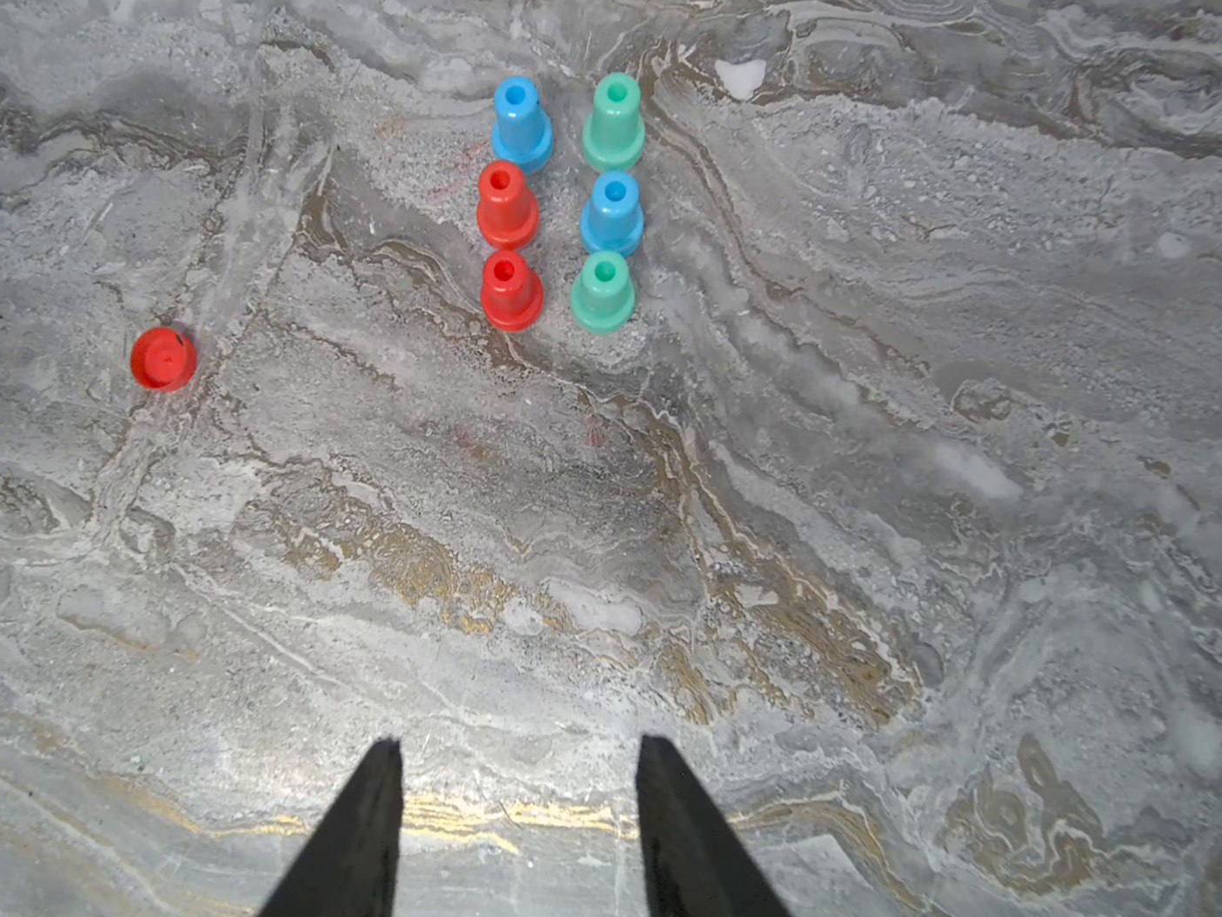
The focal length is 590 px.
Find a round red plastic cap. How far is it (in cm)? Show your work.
Location: (163, 355)
Opposite edges: (131, 351), (196, 367)
Size in the image = sqrt((196 - 131)^2 + (367 - 351)^2) = 67 px
True size ≈ 3.0 cm
Depth = focal length * true size / size in the image = 590 * 3.0 / 67 = 26.4 cm
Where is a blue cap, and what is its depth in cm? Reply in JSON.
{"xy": [525, 127], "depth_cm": 23.1}
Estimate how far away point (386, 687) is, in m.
0.239
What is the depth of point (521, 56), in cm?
26.5
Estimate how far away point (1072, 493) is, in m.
0.224
